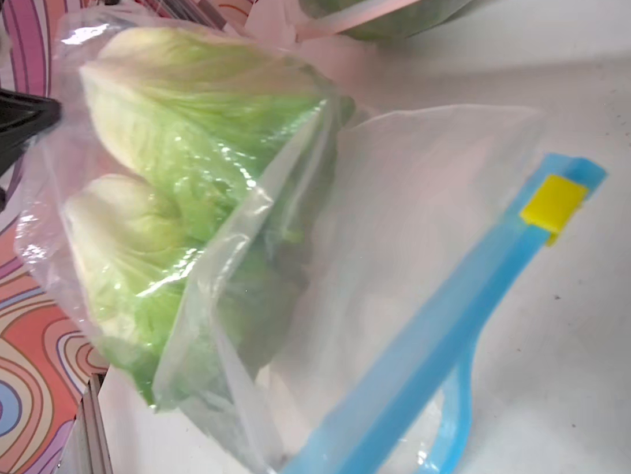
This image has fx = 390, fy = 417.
The z-distance from the camera to the surface at (555, 378) is 16 centimetres.
The camera depth at the surface at (577, 325) is 16 centimetres.
The surface at (524, 28) sits 22 centimetres from the camera.
The surface at (555, 378) and the surface at (11, 266) sit about 62 centimetres from each other.
In the depth comparison of the surface at (120, 413) and the surface at (137, 54), the closer one is the surface at (137, 54).
As far as I can tell, the surface at (23, 34) is 47 centimetres from the camera.
